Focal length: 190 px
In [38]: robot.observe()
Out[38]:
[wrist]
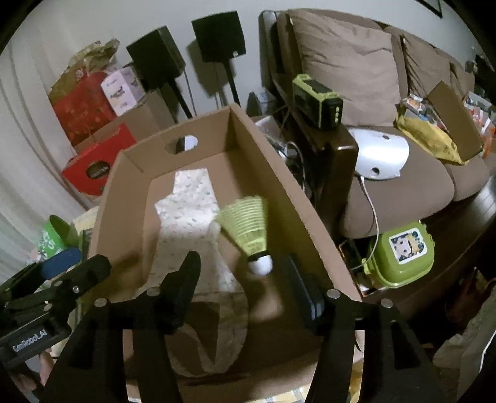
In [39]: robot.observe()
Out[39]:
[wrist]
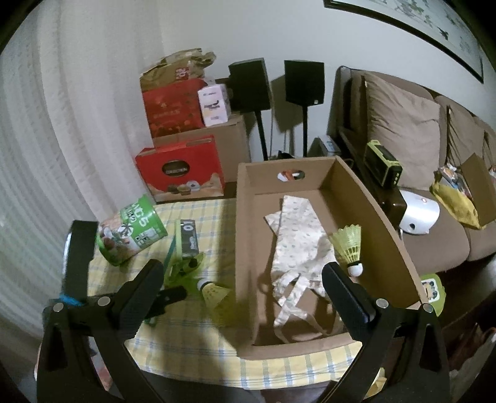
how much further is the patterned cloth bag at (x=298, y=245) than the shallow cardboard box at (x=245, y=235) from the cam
My estimate is 6 centimeters.

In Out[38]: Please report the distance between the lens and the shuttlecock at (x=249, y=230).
Looks like 21 centimeters.

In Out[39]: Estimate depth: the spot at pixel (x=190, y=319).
25 centimeters.

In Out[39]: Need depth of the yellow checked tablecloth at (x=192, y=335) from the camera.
Around 23 centimeters.

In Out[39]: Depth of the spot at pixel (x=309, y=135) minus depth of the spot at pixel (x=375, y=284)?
Roughly 81 centimeters farther from the camera.

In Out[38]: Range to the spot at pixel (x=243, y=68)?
It's about 79 centimeters away.

